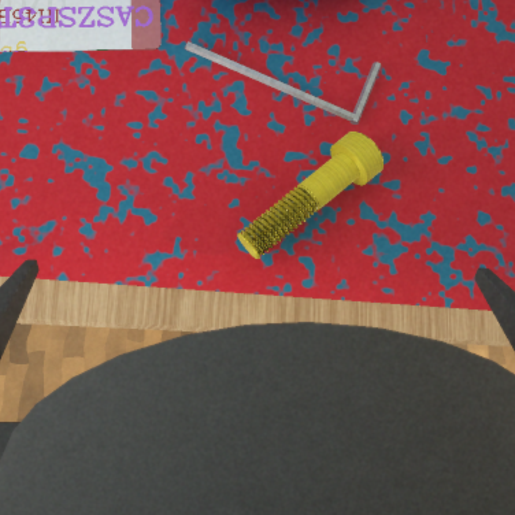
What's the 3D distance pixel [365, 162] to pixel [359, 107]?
1.2 inches
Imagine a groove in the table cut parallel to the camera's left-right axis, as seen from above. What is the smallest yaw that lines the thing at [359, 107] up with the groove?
23 deg
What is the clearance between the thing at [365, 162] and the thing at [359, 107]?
0.4 inches
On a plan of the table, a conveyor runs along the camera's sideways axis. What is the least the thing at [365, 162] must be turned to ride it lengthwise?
40 deg
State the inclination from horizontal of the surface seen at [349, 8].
0 deg
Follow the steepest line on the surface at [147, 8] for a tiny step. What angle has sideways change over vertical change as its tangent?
90 deg
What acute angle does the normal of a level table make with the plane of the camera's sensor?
81 deg
